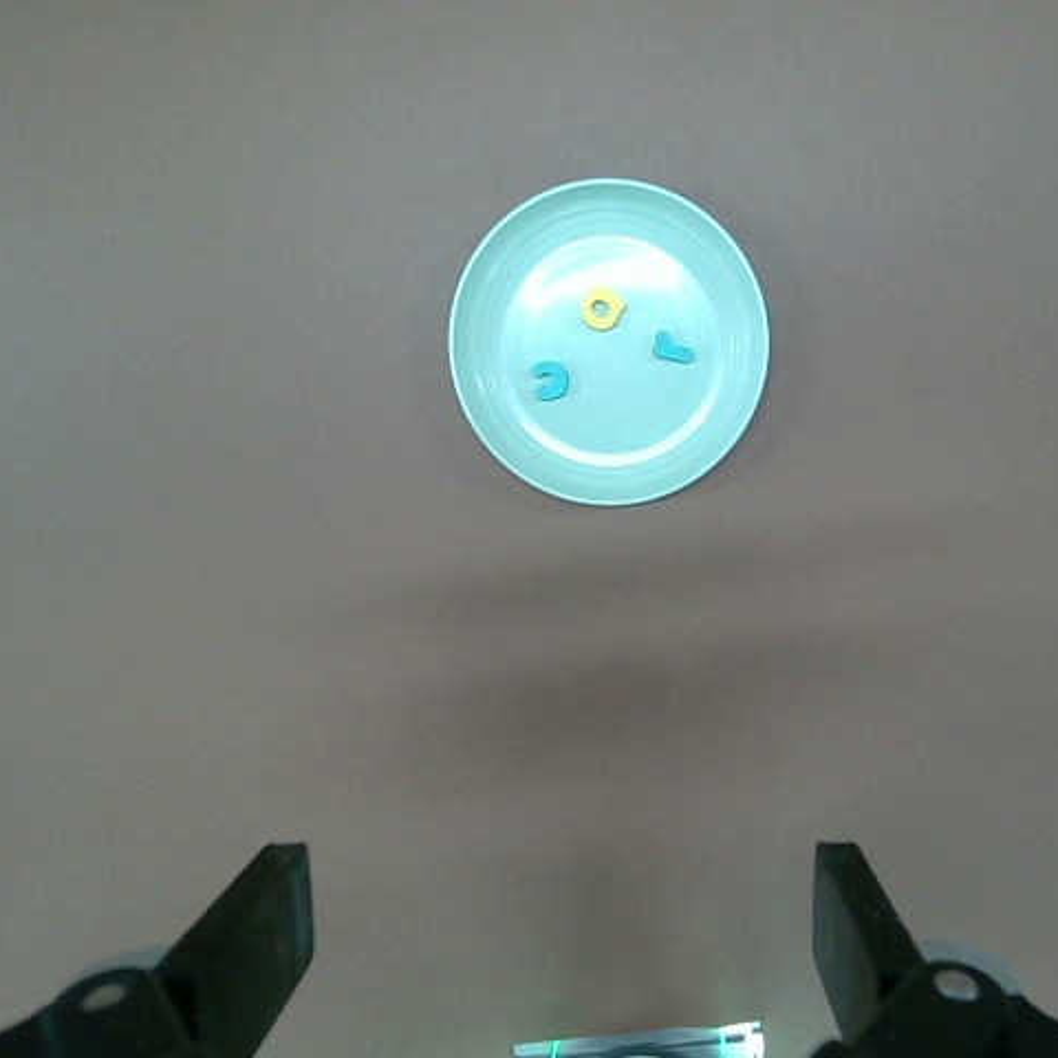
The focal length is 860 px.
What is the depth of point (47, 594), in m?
0.58
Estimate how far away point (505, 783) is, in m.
0.61
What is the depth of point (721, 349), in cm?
54.1
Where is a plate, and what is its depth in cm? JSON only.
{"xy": [609, 325], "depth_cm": 54.1}
